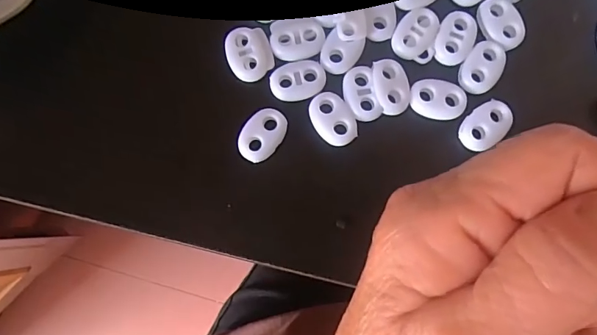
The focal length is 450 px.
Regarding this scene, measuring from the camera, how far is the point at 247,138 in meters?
0.177

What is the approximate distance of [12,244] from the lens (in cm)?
66.0

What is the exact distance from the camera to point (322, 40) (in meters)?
0.182

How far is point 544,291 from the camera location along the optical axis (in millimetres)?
92

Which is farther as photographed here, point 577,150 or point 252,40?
point 252,40

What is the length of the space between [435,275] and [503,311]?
16 mm

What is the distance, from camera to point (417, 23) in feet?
0.597

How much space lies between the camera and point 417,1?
18.5 centimetres

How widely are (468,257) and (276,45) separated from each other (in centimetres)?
11.6

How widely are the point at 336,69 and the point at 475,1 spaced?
6.5 cm

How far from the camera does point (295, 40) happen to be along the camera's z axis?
0.182 meters

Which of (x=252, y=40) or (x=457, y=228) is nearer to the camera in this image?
(x=457, y=228)

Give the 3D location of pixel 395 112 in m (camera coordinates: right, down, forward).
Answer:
(0.039, -0.022, 0.178)

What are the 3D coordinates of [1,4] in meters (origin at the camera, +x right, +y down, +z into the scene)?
(-0.112, -0.061, 0.168)

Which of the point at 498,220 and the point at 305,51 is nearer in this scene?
the point at 498,220

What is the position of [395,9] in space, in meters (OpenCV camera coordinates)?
(0.040, -0.065, 0.184)

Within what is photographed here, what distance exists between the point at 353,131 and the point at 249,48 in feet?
0.176

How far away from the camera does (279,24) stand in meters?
0.184

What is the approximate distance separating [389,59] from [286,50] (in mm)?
42

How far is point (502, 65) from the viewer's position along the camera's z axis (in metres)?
0.181

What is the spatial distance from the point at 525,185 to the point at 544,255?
0.018 meters
